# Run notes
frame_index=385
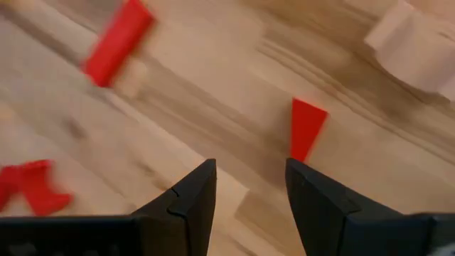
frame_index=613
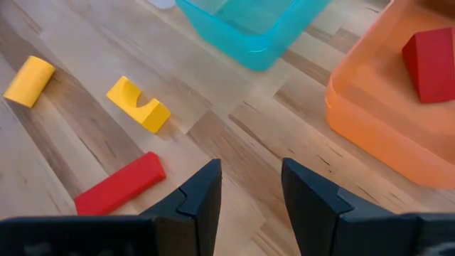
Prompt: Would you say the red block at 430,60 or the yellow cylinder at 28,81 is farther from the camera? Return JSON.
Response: {"value": "yellow cylinder"}

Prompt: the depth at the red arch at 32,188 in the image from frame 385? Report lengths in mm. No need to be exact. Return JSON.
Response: {"value_mm": 267}

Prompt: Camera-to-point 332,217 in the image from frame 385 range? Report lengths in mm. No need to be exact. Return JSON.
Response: {"value_mm": 66}

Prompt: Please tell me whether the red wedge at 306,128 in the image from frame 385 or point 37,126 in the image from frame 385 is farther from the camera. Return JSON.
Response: {"value": "point 37,126 in the image from frame 385"}

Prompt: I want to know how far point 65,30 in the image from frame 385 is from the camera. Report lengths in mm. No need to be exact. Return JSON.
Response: {"value_mm": 255}

